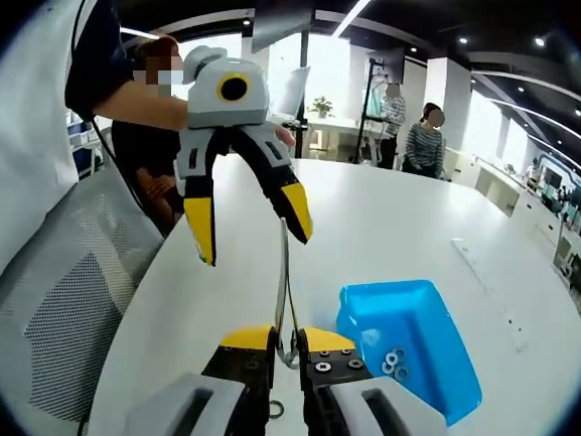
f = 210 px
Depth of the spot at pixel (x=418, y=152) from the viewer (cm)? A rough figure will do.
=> 173 centimetres
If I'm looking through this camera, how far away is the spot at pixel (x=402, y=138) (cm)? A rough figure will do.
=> 347 centimetres
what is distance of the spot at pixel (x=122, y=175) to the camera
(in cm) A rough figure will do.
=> 25 centimetres
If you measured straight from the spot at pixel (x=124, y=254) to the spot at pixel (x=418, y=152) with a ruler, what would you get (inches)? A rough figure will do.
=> 87 inches
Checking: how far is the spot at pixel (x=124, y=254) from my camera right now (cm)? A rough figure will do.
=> 24 centimetres
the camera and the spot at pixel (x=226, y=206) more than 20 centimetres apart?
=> yep
